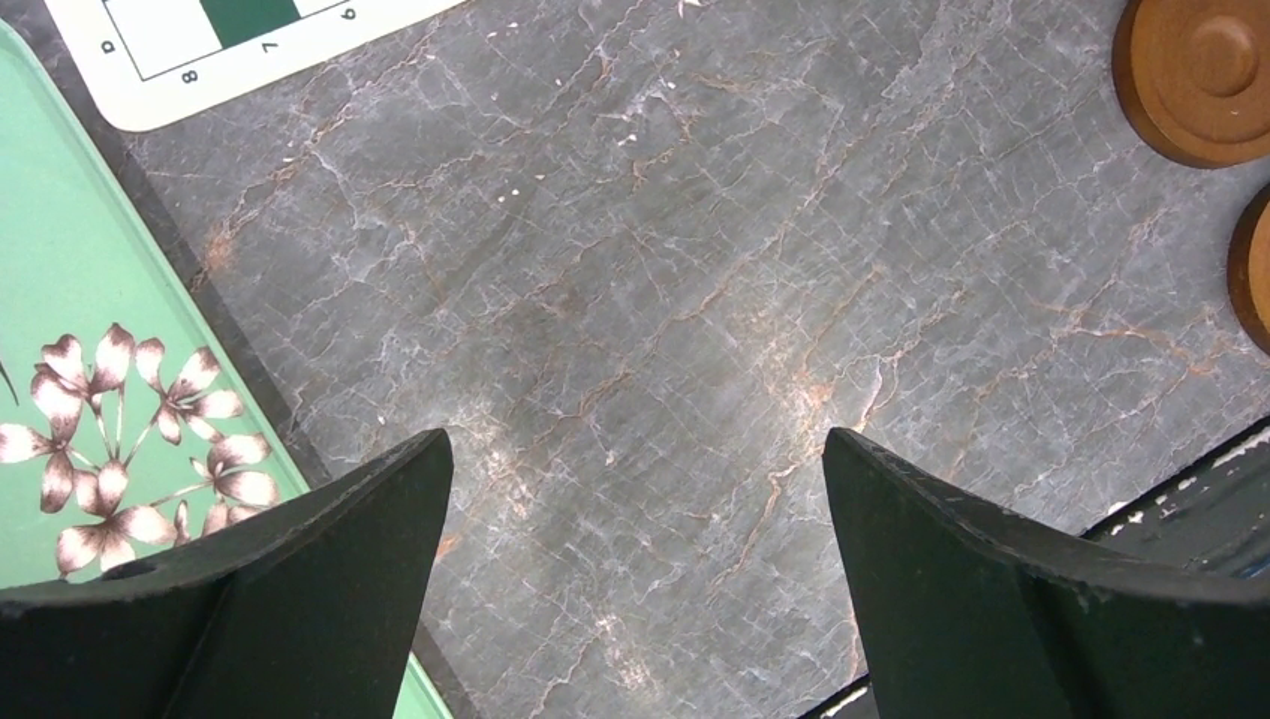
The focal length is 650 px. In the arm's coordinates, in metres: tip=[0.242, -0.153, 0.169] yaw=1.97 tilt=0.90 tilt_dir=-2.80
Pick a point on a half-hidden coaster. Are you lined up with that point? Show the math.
Half-hidden coaster: at (1192, 44)
Where the gripper would land if lowered straight down: (614, 408)
Error right in the image ≈ 0.293 m
Error up in the image ≈ 0.185 m
Image right, in the arm's axes = (cos(yaw), sin(yaw)) = (cos(1.97), sin(1.97)) = (-0.389, 0.921)
Image up, in the arm's axes = (-sin(yaw), cos(yaw)) = (-0.921, -0.389)
Move = error right × image right + error up × image up = 0.293 × (-0.389, 0.921) + 0.185 × (-0.921, -0.389) = (-0.284, 0.198) m
Goal = tip + move = (0.242, -0.153) + (-0.284, 0.198) = (-0.042, 0.045) m
Length of the move = √((-0.284)² + 0.198²) = 0.346 m
Lined up (within 0.02 m)? 0.346 ≥ 0.02, so no
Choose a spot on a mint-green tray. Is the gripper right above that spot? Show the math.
Mint-green tray: at (104, 322)
Where the gripper would land if lowered straight down: (614, 408)
Error right in the image ≈ -0.223 m
Error up in the image ≈ 0.038 m
Image right, in the arm's axes = (cos(yaw), sin(yaw)) = (cos(1.97), sin(1.97)) = (-0.389, 0.921)
Image up, in the arm's axes = (-sin(yaw), cos(yaw)) = (-0.921, -0.389)
Move = error right × image right + error up × image up = -0.223 × (-0.389, 0.921) + 0.038 × (-0.921, -0.389) = (0.052, -0.220) m
Goal = tip + move = (0.242, -0.153) + (0.052, -0.220) = (0.294, -0.373) m
Length of the move = √(0.052² + (-0.220)²) = 0.226 m
Lined up (within 0.02 m)? 0.226 ≥ 0.02, so no
